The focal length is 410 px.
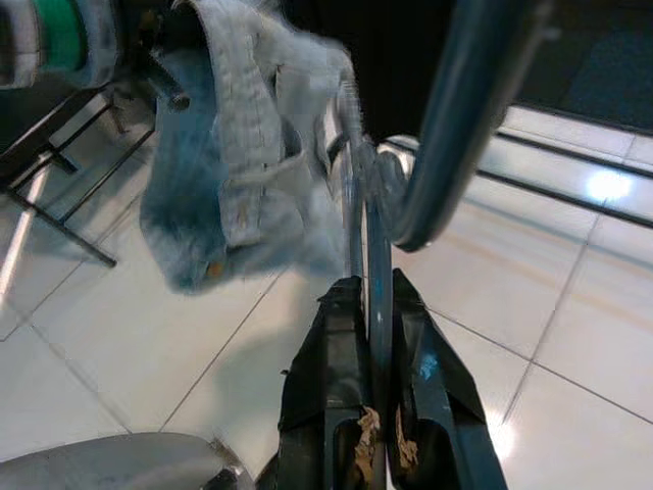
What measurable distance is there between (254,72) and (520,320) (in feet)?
2.314

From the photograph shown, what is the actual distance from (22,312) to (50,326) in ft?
0.419

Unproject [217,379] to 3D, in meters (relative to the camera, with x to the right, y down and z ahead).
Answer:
(-0.230, 0.293, 0.861)

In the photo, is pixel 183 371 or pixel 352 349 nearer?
pixel 352 349

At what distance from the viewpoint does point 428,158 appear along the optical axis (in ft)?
0.221

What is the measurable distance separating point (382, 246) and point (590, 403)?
0.788m

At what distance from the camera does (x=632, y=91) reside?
979 millimetres

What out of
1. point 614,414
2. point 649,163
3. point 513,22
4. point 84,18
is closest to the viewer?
point 513,22

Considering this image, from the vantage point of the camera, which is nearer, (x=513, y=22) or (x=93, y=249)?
(x=513, y=22)

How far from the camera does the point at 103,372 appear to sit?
940 mm

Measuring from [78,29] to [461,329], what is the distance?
2.470ft

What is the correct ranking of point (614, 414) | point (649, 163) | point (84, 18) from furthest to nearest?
1. point (649, 163)
2. point (614, 414)
3. point (84, 18)

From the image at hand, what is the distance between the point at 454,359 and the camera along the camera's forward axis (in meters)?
0.071

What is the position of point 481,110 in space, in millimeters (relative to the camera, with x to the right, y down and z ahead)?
(23, -19, 61)

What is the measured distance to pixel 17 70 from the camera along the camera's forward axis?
8.37 inches

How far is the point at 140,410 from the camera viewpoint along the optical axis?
34.27 inches

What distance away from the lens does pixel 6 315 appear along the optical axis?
1.115 metres

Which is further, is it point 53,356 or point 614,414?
point 53,356

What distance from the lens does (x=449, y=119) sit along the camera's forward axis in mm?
62

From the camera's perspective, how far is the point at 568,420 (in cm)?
68.0

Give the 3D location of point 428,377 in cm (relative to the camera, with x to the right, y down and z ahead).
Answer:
(1.6, 2.2, 6.5)

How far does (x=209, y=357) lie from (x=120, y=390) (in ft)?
0.714

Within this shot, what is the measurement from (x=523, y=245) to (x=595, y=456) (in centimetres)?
38.8
